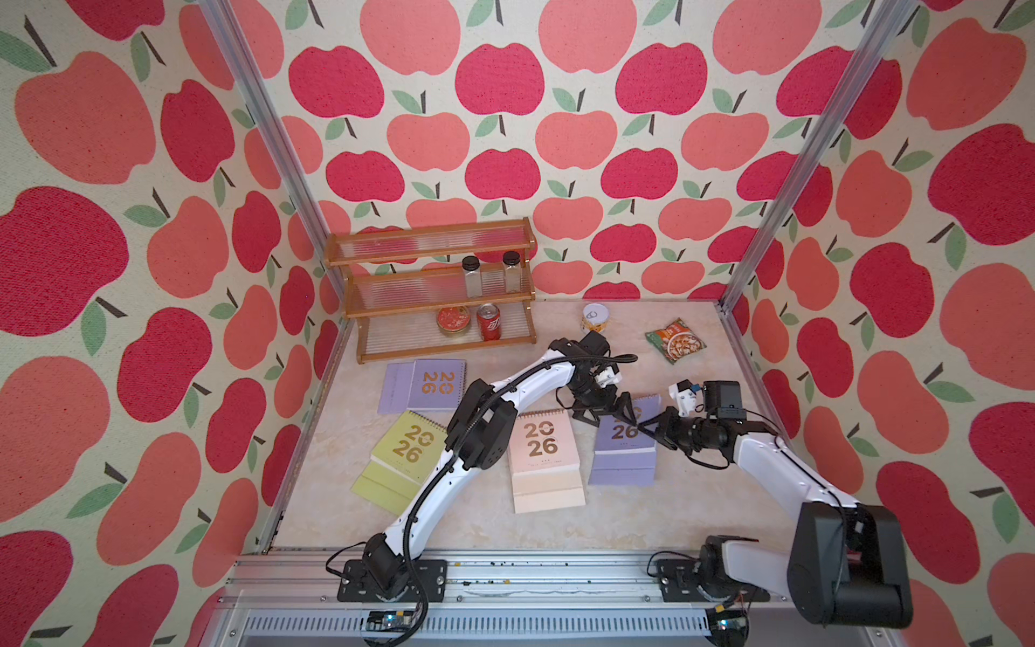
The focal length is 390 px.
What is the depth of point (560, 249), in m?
1.135
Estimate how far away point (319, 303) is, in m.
1.095
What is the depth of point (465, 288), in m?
0.996
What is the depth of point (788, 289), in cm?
99.3
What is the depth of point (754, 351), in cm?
113.6
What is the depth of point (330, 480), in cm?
88.1
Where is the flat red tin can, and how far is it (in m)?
(452, 321), 1.116 m
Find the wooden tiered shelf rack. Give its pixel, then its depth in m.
(427, 288), 1.179 m
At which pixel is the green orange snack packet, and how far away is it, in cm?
(680, 342), 109.4 cm
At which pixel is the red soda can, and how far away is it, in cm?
(490, 316), 104.0 cm
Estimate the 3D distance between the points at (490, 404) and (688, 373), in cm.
68.8
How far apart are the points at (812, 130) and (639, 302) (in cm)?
57.5
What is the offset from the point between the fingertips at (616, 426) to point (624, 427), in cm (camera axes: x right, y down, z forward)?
1.1, -0.3, -2.5
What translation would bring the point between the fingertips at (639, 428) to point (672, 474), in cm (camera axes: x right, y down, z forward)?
7.9, 10.7, 1.5
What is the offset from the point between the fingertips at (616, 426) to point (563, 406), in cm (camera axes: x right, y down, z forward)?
-13.3, -6.0, -7.8
